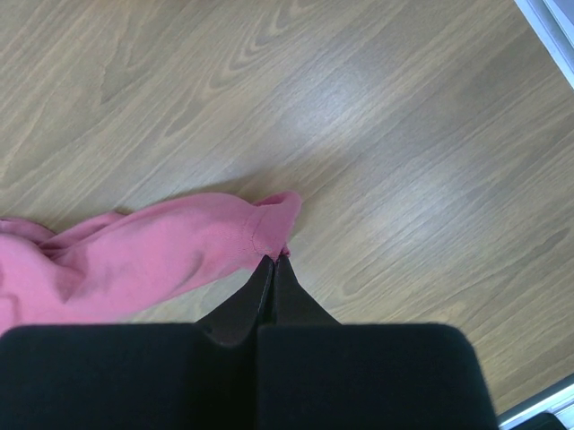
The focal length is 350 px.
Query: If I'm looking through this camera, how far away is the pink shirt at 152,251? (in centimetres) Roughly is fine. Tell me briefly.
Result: 32 centimetres from the camera.
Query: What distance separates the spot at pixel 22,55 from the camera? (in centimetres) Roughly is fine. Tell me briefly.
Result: The camera is 30 centimetres from the spot at pixel 22,55.
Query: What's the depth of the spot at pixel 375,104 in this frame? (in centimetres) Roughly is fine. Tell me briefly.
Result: Maybe 29 centimetres.
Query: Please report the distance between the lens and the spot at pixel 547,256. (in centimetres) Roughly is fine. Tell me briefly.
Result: It's about 30 centimetres away.
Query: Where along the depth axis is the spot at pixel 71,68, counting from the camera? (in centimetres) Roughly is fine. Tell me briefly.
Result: Estimated at 30 centimetres.
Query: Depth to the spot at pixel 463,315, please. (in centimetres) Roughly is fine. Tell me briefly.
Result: I'd estimate 32 centimetres.
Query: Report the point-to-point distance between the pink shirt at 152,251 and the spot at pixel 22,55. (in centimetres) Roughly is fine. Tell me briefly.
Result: Straight line: 20 centimetres.
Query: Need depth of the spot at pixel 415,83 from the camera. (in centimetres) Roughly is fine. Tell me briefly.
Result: About 28 centimetres from the camera.
